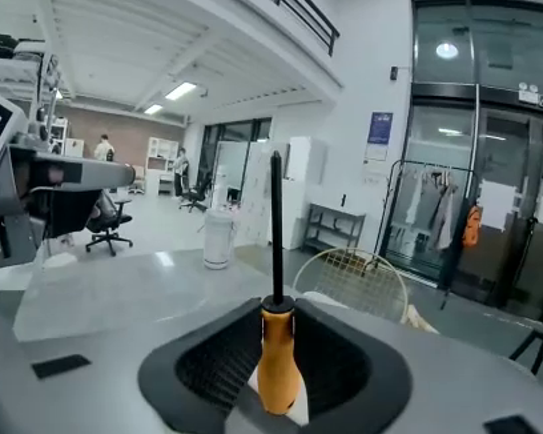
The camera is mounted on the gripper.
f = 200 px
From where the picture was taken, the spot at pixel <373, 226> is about 2.50 m away.
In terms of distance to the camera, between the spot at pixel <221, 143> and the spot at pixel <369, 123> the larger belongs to the spot at pixel <221, 143>.
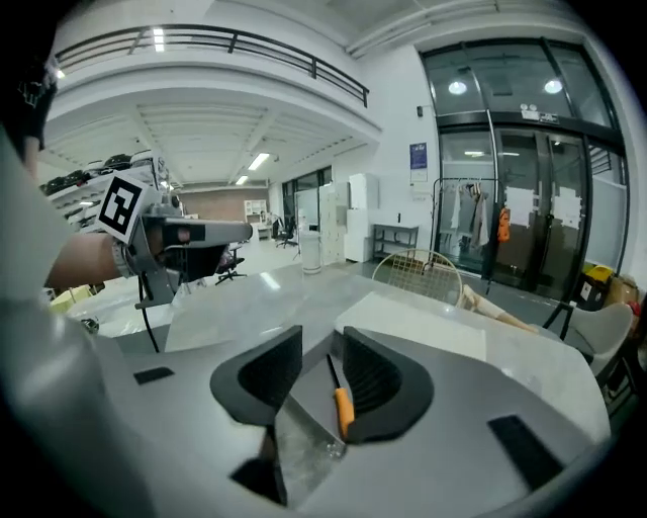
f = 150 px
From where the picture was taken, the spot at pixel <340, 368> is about 0.23 m away.
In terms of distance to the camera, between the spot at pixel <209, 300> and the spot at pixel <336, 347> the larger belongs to the spot at pixel <209, 300>.
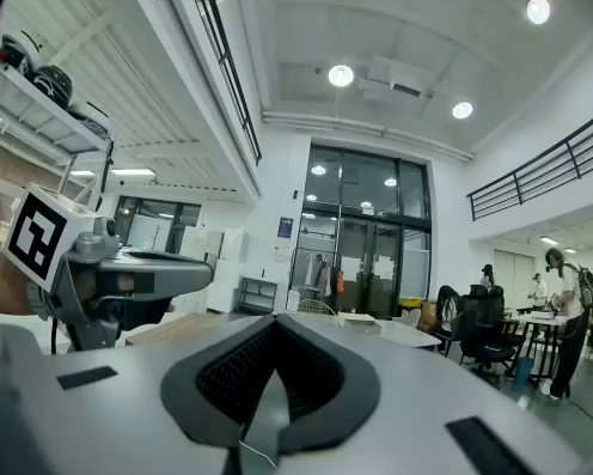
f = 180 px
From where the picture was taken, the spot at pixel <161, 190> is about 4.08 m away.
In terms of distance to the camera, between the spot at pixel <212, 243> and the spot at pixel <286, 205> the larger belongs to the spot at pixel <286, 205>.
